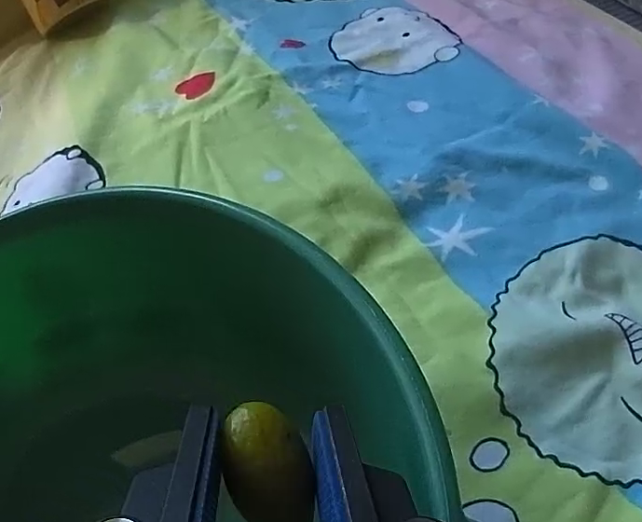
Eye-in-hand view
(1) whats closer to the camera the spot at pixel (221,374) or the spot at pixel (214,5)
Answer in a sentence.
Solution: Of the two, the spot at pixel (221,374) and the spot at pixel (214,5), the one nearest the camera is the spot at pixel (221,374).
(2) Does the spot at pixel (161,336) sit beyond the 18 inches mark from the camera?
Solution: no
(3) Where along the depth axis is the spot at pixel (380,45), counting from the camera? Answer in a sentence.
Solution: The spot at pixel (380,45) has a depth from the camera of 13.6 inches.
